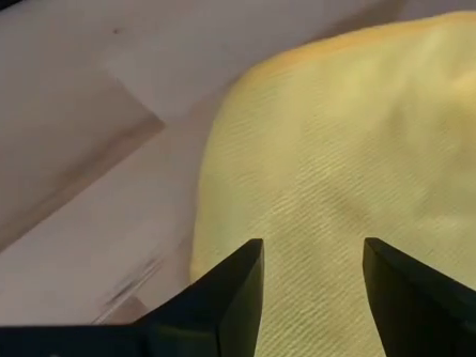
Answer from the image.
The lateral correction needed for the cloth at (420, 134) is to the right.
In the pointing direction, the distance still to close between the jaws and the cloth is 0.075 m.
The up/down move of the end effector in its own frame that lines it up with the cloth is 0.023 m up.
